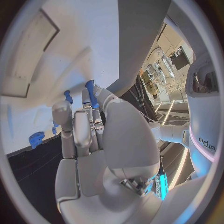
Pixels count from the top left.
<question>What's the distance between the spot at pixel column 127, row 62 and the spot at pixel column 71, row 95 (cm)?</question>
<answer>16.2cm</answer>
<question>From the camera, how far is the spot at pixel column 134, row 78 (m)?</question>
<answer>I'd say 0.362m.</answer>
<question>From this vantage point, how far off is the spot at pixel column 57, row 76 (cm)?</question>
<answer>6.3cm, roughly.</answer>
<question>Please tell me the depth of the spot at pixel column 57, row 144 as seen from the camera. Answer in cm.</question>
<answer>The depth is 59.2cm.</answer>
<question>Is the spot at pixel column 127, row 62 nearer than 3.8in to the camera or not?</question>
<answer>no</answer>
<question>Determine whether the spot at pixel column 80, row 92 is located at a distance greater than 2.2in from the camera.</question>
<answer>yes</answer>
